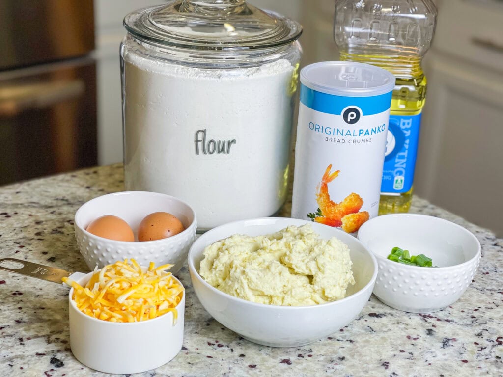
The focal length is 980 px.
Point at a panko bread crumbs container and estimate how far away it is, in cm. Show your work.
Pixel: (341, 143)
Endpoints: (332, 226), (349, 63)
Span in the image = √((349 - 332)² + (226 - 63)²) = 164 px
True span ≈ 16.8 cm
Depth = focal length × true span / span in the image = 980 × 16.8 / 164 = 100.4 cm
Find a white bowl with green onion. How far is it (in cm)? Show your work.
Pixel: (420, 259)
Endpoints: (357, 236), (472, 278)
Span in the image = √((472 - 357)² + (278 - 236)²) = 122 px
True span ≈ 12.1 cm
Depth = focal length × true span / span in the image = 980 × 12.1 / 122 = 97.2 cm
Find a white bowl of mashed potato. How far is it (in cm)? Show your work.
Pixel: (281, 279)
Endpoints: (189, 272), (372, 285)
Span in the image = √((372 - 189)² + (285 - 272)²) = 183 px
True span ≈ 16.4 cm
Depth = focal length × true span / span in the image = 980 × 16.4 / 183 = 87.8 cm
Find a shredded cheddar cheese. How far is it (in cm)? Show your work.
Pixel: (128, 292)
Endpoints: (72, 294), (182, 290)
Span in the image = √((182 - 72)² + (294 - 290)²) = 110 px
True span ≈ 9.4 cm
Depth = focal length × true span / span in the image = 980 × 9.4 / 110 = 83.7 cm
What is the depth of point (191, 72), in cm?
99.2
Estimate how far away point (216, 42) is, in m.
0.989
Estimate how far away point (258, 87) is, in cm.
101.2
